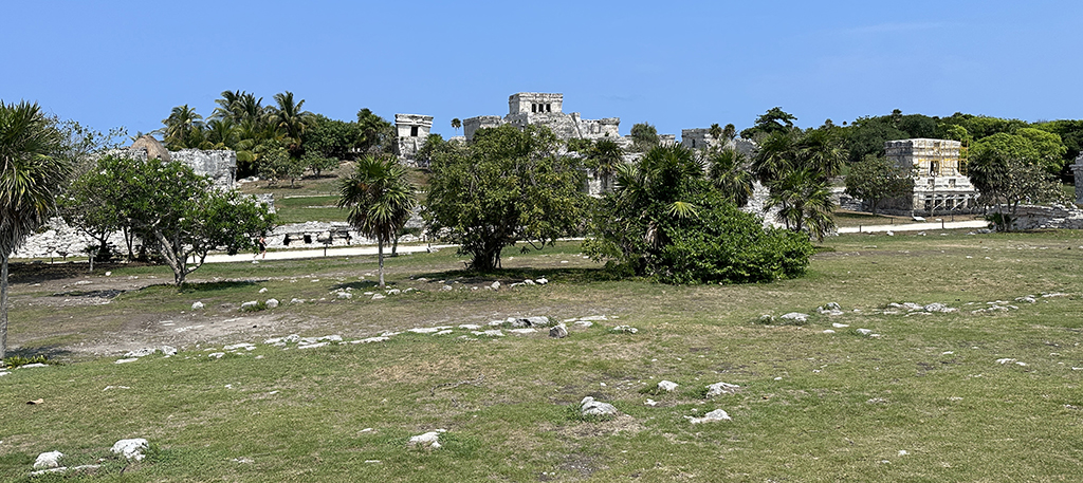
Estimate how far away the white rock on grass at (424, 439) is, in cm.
773.8
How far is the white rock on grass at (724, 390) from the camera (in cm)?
938.3
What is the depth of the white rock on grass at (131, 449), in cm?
759.8
